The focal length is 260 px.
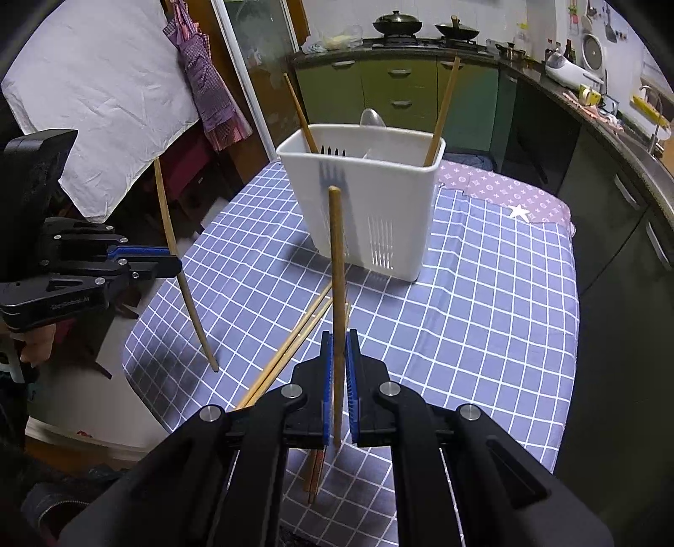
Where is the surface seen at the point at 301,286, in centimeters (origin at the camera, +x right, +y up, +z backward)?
(-4.0, -1.1, -32.1)

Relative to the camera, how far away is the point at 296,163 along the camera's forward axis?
214 mm

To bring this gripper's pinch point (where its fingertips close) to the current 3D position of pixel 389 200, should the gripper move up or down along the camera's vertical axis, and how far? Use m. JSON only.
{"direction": "up", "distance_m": 0.100}

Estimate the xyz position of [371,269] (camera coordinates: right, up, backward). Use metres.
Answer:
(0.045, 0.010, -0.311)

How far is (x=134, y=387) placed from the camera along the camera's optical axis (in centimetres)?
27.4

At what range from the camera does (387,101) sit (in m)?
1.349

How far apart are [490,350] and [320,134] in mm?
289

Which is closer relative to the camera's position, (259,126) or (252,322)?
(252,322)

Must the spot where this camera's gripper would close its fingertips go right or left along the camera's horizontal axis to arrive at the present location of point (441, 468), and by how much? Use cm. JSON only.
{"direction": "right", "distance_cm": 2.5}

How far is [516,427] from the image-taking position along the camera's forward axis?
0.588 ft

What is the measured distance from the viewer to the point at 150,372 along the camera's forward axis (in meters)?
0.285

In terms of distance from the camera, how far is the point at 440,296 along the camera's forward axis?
27.6 centimetres

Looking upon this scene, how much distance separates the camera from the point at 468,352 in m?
0.237

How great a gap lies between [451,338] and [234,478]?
0.831 ft

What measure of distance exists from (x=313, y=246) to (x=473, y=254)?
21.6cm

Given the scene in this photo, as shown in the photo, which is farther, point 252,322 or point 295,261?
point 295,261

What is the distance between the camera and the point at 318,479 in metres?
0.193

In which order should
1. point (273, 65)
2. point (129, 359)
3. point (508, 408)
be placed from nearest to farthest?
1. point (508, 408)
2. point (129, 359)
3. point (273, 65)

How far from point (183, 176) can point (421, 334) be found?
55.61 inches

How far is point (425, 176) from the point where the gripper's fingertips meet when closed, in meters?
0.132

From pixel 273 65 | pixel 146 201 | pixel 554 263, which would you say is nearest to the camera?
pixel 554 263

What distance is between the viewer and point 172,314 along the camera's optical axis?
1.101 feet

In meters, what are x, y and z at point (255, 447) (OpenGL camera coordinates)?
(-0.021, -0.045, -0.056)

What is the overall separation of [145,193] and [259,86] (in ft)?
2.824

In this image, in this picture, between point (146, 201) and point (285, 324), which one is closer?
point (285, 324)

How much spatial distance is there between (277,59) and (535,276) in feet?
5.338

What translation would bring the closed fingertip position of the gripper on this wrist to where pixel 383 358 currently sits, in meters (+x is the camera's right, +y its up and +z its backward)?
(0.049, -0.046, -0.125)
